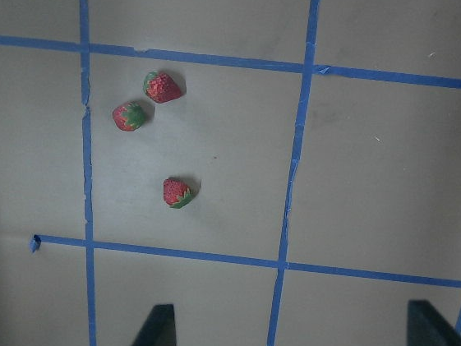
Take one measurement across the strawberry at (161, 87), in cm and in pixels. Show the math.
Physical size ≈ 3.1 cm
Opposite edges: (151, 98), (171, 78)
Size in the image = √((171 − 151)² + (98 − 78)²) = 28 px
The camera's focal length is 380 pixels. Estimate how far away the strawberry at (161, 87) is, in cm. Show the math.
Distance = focal length × physical size / size in the image = 380 × 3.1 / 28 = 42.1 cm
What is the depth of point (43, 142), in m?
0.45
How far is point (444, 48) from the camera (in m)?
0.40
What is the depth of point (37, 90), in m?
0.43
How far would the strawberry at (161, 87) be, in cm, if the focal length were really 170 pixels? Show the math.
Distance = focal length × physical size / size in the image = 170 × 3.1 / 28 = 18.8 cm
